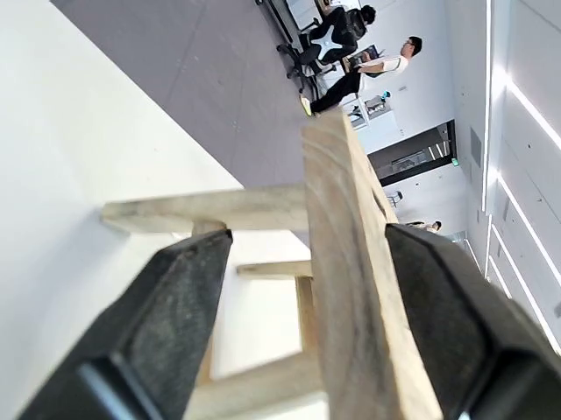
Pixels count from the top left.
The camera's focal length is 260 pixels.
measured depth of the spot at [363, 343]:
6.9 cm
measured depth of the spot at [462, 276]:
6.1 cm
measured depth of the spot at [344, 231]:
8.6 cm
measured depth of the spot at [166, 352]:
6.1 cm
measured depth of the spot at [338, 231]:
8.7 cm
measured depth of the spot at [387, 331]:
6.8 cm
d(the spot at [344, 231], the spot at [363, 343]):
3.4 cm
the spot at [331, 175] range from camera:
9.9 cm
